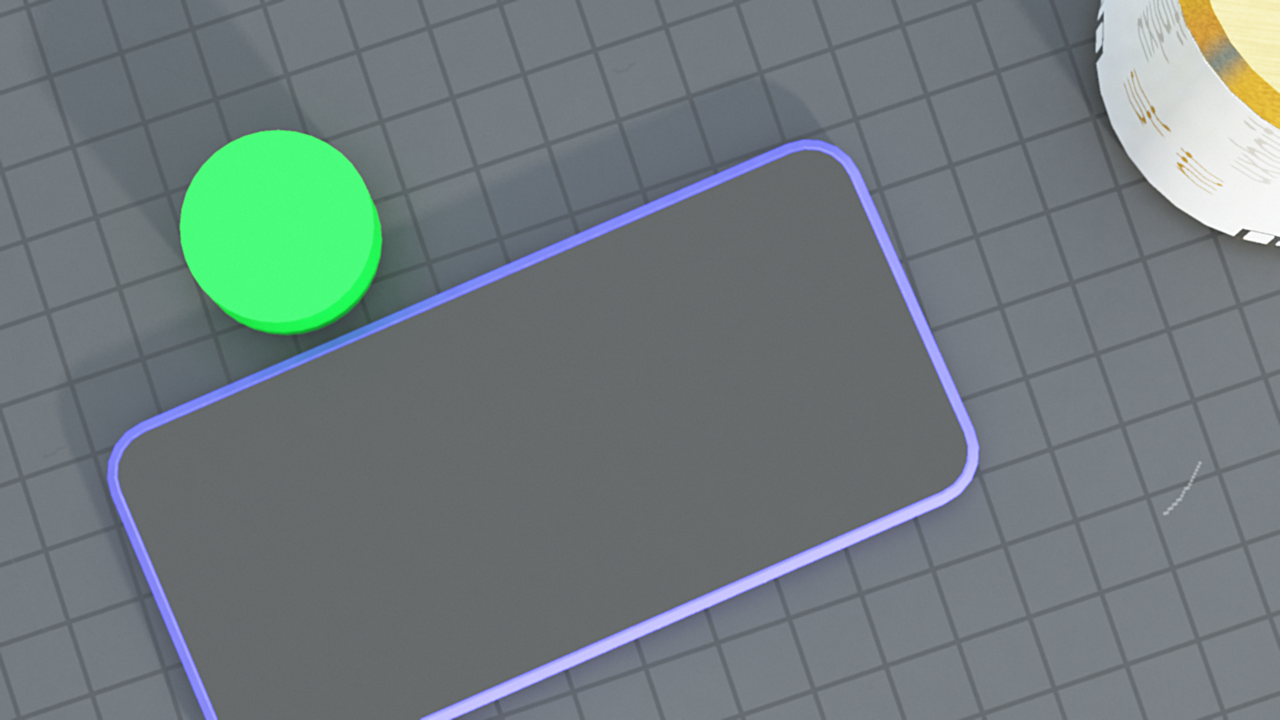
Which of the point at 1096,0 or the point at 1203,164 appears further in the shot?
the point at 1096,0

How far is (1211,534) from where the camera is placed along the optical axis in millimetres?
731

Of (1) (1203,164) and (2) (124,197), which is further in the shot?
(2) (124,197)

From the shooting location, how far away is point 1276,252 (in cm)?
73.6

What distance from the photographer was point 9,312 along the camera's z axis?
73.5cm

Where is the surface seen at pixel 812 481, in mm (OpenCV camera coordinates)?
(32, 22, 724)

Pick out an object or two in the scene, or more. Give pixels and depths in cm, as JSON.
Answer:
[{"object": "phone", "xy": [549, 455], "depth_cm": 72.4}]

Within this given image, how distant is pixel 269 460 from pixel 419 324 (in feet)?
0.12

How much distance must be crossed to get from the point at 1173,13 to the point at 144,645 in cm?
22.7

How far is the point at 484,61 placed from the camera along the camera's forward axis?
29.14 inches

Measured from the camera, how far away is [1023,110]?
0.74m

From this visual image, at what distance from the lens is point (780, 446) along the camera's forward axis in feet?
2.38

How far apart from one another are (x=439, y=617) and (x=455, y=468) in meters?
0.03

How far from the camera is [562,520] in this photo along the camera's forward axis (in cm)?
72.3

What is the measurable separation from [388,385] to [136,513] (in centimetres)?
5.2

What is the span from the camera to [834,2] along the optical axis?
74.1 centimetres

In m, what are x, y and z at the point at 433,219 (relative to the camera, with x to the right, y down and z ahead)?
(-0.039, -0.026, 0.737)
